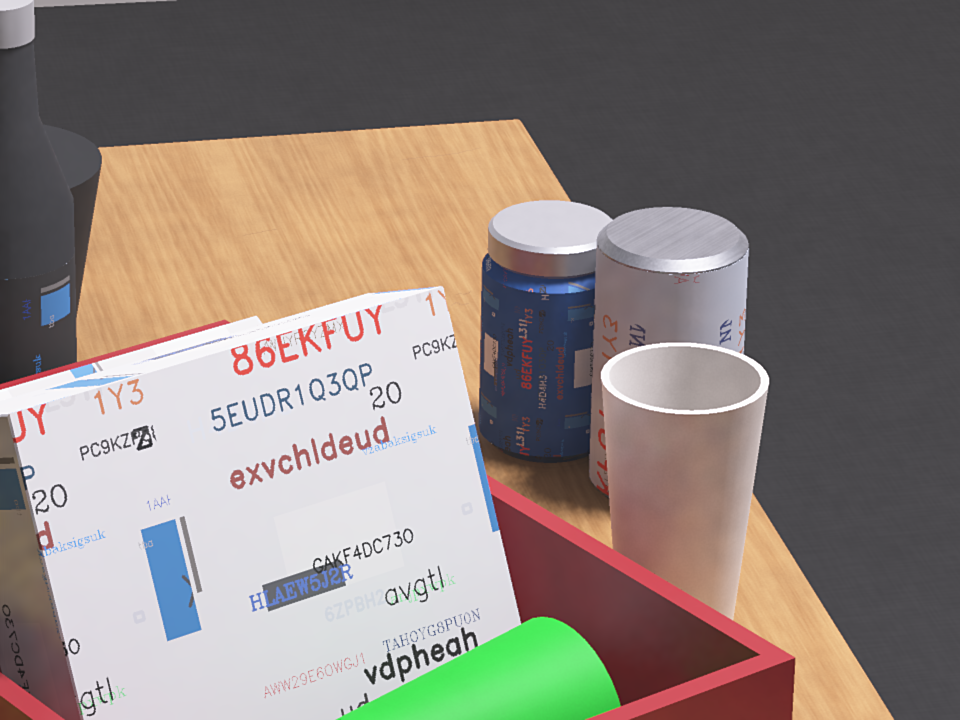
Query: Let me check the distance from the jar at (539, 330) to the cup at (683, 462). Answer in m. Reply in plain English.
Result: Approximately 0.19m.
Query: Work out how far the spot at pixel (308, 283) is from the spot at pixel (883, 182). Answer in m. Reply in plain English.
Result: ~2.05m
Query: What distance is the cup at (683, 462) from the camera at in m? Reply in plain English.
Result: Depth: 1.83m.
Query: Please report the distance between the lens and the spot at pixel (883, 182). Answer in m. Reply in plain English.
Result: The spot at pixel (883, 182) sits about 4.21m away.
